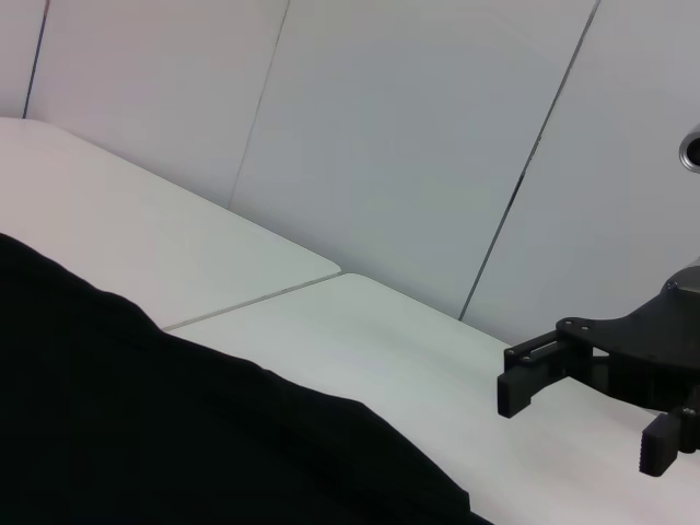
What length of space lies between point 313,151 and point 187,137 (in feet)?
0.655

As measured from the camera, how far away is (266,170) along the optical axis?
0.952 m

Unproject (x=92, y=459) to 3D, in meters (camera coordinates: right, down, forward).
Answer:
(-0.137, 0.106, 0.369)

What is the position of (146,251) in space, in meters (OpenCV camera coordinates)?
(-0.208, -0.016, 0.707)

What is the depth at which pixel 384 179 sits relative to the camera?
0.896m

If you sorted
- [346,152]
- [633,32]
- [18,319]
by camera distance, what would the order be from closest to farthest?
1. [18,319]
2. [633,32]
3. [346,152]

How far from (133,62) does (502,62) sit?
0.535m

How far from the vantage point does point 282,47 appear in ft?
2.999

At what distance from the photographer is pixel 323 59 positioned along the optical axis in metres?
0.898

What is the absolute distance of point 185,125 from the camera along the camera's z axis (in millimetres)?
983

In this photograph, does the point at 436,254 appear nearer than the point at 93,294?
No

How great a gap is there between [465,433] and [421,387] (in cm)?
7.0

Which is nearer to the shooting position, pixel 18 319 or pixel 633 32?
pixel 18 319

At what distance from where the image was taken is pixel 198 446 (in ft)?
1.335

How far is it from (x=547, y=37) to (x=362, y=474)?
0.600 m

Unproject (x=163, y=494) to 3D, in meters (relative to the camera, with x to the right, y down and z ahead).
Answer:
(-0.096, 0.123, 0.361)

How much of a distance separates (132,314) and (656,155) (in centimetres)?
61.2

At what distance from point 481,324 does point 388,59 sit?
14.48 inches

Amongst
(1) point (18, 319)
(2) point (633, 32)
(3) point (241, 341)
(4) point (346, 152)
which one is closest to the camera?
(1) point (18, 319)

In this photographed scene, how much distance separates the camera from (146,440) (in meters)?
0.398

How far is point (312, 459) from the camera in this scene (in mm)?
428

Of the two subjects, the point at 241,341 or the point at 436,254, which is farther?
the point at 436,254

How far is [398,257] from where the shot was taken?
90.7 cm
